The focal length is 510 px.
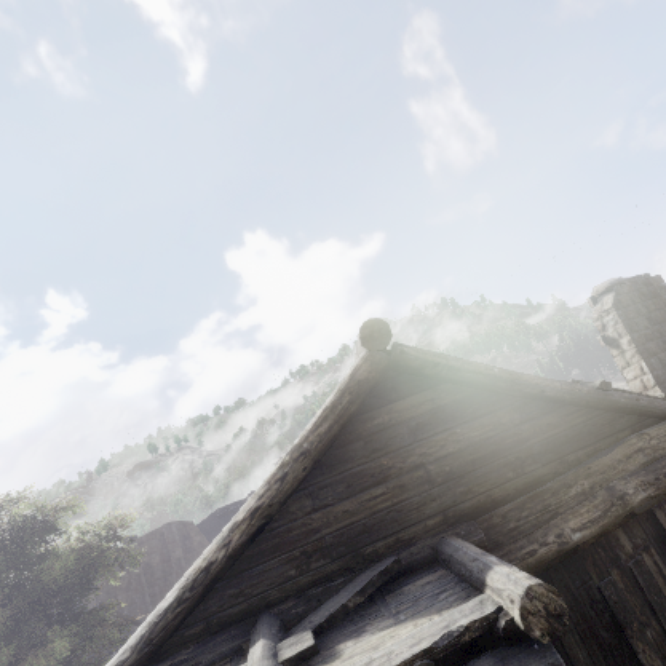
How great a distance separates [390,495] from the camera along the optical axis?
6.58 metres

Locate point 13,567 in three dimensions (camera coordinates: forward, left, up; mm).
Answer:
(21401, 11784, -8772)

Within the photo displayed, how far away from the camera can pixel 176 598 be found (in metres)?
6.16

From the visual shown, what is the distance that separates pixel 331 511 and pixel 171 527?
207ft

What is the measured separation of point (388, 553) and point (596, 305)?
808 centimetres

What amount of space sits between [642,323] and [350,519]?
8306 millimetres

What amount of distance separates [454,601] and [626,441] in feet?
11.9

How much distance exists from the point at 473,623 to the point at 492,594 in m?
0.42

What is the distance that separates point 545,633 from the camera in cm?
404

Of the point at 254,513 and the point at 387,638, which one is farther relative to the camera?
the point at 254,513

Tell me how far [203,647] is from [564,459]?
4927 mm

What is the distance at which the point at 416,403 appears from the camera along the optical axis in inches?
270

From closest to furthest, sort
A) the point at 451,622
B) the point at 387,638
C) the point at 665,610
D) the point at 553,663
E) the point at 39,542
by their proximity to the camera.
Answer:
the point at 553,663, the point at 451,622, the point at 387,638, the point at 665,610, the point at 39,542

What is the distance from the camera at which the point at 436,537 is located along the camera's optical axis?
641 cm

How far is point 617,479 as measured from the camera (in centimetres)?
656

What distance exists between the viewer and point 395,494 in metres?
6.58

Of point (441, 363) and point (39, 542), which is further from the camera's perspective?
point (39, 542)

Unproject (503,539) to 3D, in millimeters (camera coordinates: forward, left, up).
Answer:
(6390, -2191, -2599)

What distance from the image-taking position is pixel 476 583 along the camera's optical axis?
16.3 feet

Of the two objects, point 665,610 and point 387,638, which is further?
point 665,610

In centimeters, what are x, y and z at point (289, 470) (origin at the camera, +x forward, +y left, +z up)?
(645, 48, -167)

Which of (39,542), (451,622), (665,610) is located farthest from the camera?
(39,542)

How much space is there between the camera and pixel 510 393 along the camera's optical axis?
691 cm
